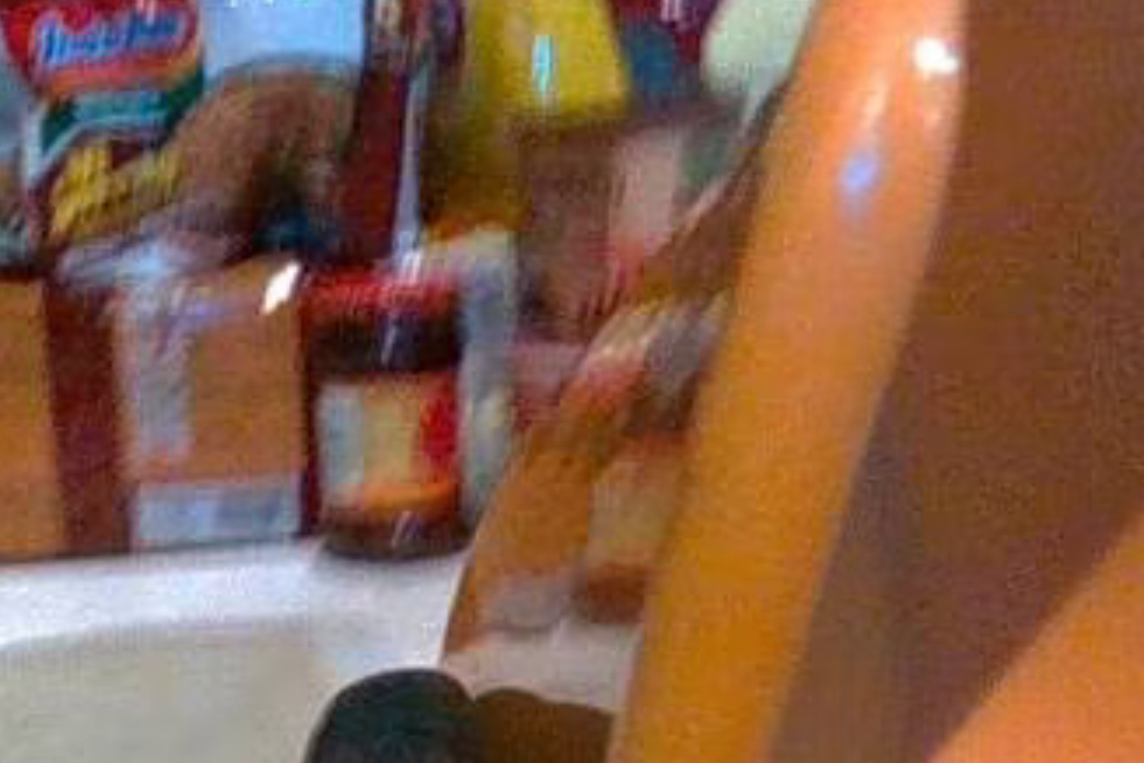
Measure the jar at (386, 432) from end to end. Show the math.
Real span ≈ 10.8 cm
Endpoints: (381, 267), (390, 558)
Apparent span = √((390 − 381)² + (558 − 267)²) = 291 px
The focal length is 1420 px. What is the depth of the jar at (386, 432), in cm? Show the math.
Distance = focal length × real span ÷ apparent span = 1420 × 10.8 ÷ 291 = 52.7 cm
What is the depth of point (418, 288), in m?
0.528
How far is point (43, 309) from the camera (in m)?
0.540
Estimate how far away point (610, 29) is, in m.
0.578
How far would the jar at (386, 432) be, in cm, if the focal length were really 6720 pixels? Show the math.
Distance = focal length × real span ÷ apparent span = 6720 × 10.8 ÷ 291 = 249.4 cm
